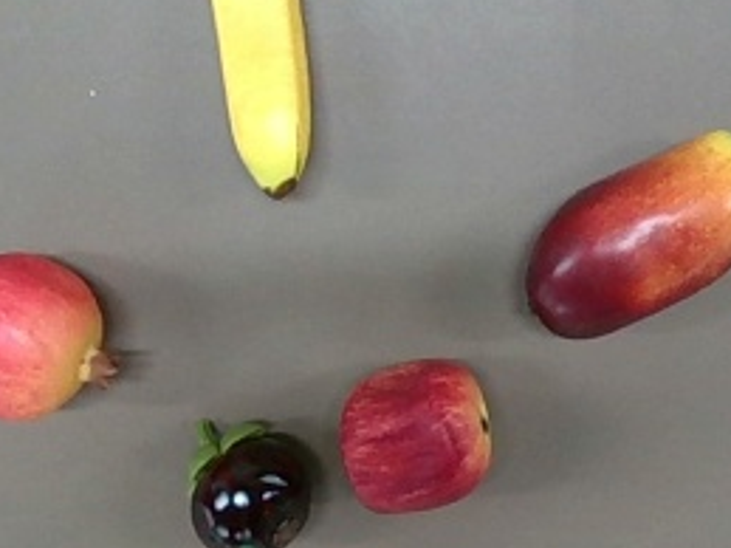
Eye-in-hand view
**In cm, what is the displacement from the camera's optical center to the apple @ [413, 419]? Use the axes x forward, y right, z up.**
(49.5, 1.2, -5.9)

